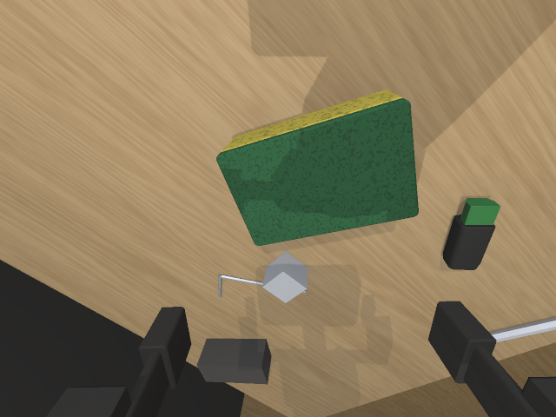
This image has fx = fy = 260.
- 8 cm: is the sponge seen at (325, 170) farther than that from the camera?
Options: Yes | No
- Yes
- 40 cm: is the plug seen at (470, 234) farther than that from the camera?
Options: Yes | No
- No
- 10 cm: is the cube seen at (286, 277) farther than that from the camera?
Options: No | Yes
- Yes
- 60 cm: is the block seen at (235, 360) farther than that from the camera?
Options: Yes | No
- No
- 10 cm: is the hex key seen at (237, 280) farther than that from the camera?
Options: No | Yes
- Yes
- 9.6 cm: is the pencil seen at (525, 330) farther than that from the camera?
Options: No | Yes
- Yes
